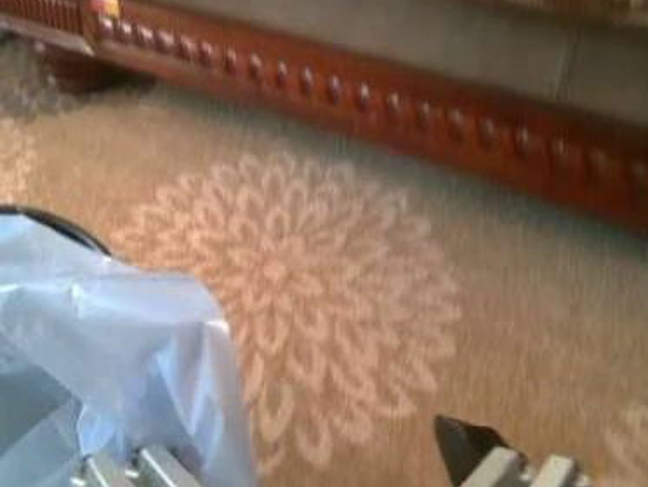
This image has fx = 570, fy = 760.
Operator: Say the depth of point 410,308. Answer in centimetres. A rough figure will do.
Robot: ~67 centimetres
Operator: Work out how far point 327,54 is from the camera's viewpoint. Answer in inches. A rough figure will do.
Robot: ~29 inches
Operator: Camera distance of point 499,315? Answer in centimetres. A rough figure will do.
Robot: ~67 centimetres
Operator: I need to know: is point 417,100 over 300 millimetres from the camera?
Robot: Yes
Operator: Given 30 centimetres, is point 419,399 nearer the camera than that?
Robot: No
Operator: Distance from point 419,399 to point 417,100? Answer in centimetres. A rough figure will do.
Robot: ~28 centimetres
